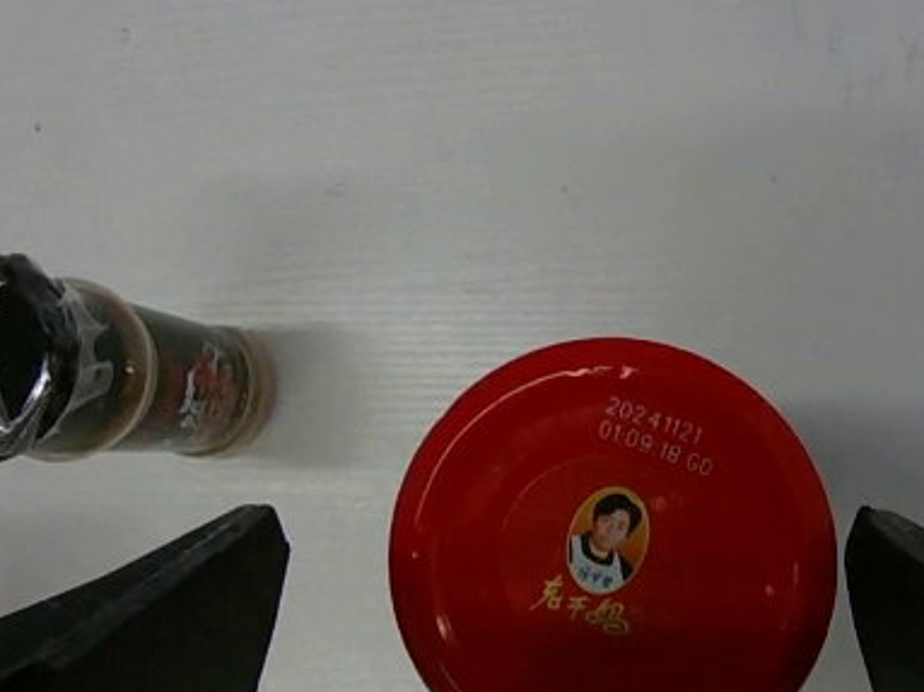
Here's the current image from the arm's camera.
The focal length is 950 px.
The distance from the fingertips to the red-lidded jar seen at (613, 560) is 16 mm.
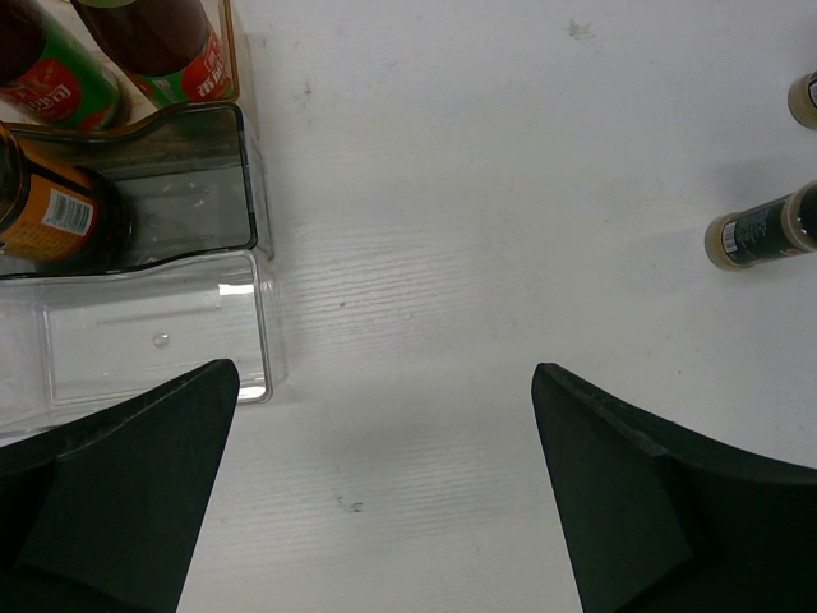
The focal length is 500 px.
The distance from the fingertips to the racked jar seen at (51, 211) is 198 mm.
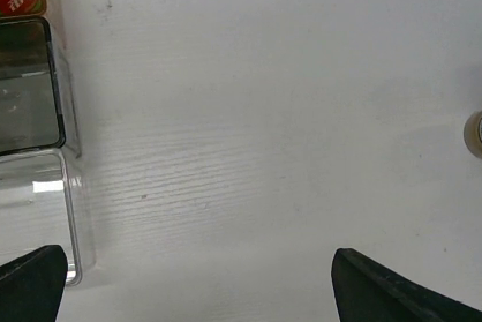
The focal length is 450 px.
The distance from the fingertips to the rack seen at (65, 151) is 153 mm.
